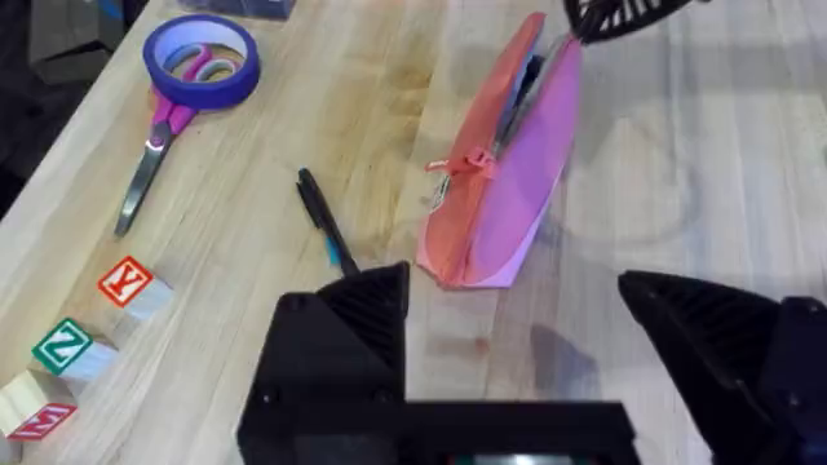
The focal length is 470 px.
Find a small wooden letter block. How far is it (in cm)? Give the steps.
Position in the image: (136, 291)
Opposite edges: (110, 270), (157, 307)
Span in pixels = √((157 − 110)² + (307 − 270)²) = 60 px
Actual span ≈ 4.1 cm
Depth = focal length × actual span / span in pixels = 470 × 4.1 / 60 = 32.1 cm
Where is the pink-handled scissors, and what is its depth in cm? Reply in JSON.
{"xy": [173, 115], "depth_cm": 42.0}
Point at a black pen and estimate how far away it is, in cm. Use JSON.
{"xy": [312, 195], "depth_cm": 38.5}
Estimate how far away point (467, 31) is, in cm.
48.1
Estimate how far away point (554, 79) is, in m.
0.36
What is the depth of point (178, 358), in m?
0.34
